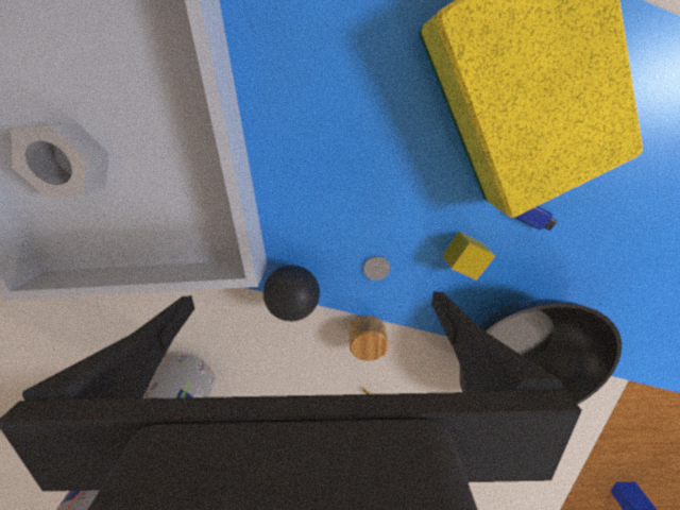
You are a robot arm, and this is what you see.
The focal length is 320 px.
dist the tray at (148, 143) to the sponge at (536, 94): 8.6 inches.
est. distance the coin at (376, 268) to the spot at (321, 3): 6.4 inches.
distance from camera to the sponge at (536, 94): 6.1 inches.
the cylinder at (368, 338) camera depth: 9.4 inches.
the nut at (46, 165) depth: 7.5 inches.
